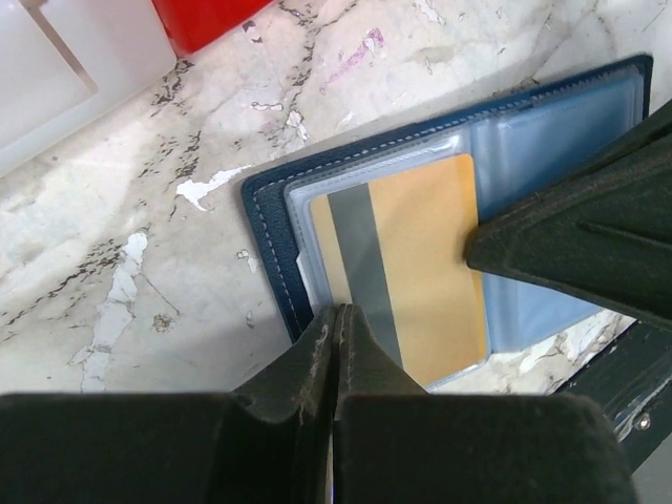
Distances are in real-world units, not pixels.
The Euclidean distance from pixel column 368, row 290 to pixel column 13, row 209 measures 98 mm.
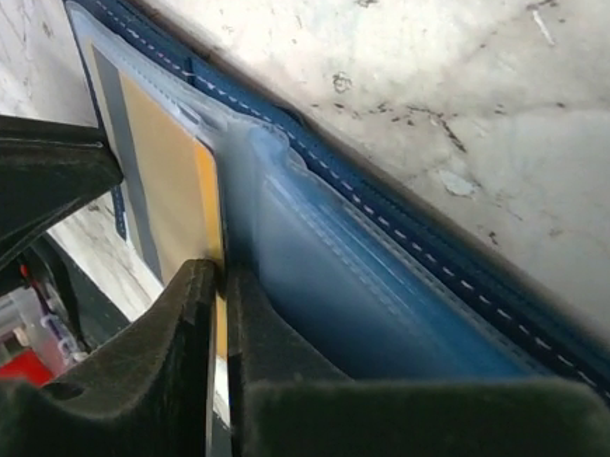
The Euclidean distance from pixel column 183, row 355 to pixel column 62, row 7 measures 126 mm.
